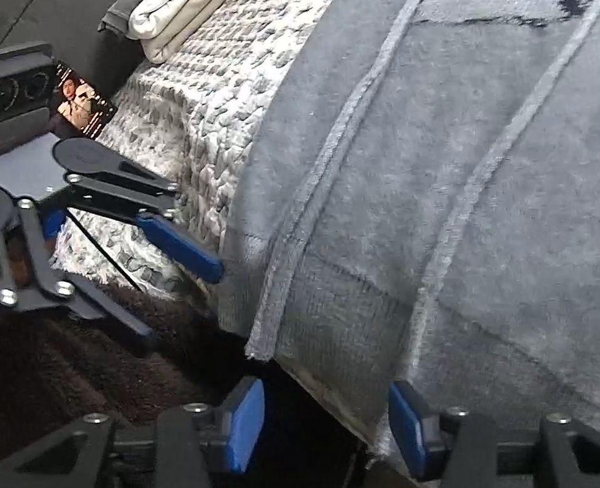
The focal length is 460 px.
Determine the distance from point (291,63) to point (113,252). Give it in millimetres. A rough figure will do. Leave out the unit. 260
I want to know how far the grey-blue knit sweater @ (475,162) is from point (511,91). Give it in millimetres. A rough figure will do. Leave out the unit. 42
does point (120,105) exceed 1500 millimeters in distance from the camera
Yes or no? No.
